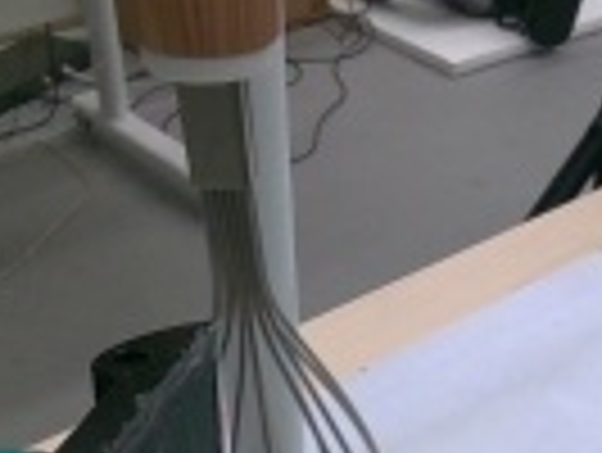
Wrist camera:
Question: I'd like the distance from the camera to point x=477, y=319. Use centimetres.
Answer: Around 57.8cm

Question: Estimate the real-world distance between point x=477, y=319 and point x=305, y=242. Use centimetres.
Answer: Around 121.9cm

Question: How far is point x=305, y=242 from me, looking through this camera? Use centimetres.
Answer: Around 179.4cm

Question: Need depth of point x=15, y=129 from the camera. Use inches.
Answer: Around 85.7in

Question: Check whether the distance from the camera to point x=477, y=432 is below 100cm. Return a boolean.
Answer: True

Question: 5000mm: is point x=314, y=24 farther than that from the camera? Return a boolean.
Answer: False

